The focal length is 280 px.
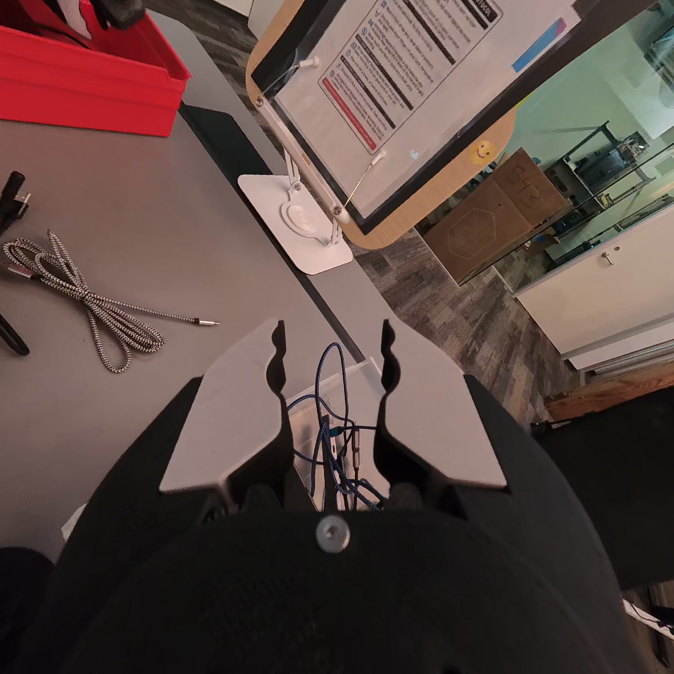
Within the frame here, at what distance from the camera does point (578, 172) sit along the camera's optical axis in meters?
4.898

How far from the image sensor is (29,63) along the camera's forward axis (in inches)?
11.51

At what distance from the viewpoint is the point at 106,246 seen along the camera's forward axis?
0.330 meters

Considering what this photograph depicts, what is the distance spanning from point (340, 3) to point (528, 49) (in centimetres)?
23.2

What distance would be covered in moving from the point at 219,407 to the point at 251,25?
3976 mm

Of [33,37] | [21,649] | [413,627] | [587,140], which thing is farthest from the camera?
[587,140]

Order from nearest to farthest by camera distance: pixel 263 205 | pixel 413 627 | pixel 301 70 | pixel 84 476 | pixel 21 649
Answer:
pixel 413 627 < pixel 21 649 < pixel 84 476 < pixel 301 70 < pixel 263 205

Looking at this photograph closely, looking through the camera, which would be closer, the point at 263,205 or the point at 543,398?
the point at 263,205

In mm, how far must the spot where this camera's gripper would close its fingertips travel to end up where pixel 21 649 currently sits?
280

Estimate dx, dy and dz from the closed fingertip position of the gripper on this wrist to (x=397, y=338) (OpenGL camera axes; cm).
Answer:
(2.5, -0.7, 3.4)

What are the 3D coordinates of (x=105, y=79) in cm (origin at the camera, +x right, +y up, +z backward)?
(-27.9, 31.0, -34.0)

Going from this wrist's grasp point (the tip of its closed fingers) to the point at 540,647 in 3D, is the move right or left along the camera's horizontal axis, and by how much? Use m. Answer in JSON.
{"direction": "right", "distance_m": 0.029}

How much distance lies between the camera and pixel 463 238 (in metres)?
2.493

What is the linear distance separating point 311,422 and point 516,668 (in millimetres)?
356

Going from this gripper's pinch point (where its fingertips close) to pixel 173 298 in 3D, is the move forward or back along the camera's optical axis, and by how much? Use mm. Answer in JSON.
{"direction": "forward", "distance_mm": 203}

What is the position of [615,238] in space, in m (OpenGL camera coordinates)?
(2.802, 0.987, -2.844)

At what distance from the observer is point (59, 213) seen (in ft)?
1.040

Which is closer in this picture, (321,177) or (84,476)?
(84,476)

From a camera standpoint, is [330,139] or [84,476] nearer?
[84,476]

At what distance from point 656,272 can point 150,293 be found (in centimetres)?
419.6

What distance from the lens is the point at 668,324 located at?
2.805 m

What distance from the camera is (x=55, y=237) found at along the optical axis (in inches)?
11.69

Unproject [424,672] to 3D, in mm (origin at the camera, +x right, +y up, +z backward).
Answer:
(11, -44, -37)

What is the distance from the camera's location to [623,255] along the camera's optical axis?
9.368 ft

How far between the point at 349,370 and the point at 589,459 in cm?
66.8

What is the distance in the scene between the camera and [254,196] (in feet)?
1.674

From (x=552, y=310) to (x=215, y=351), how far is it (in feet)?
13.487
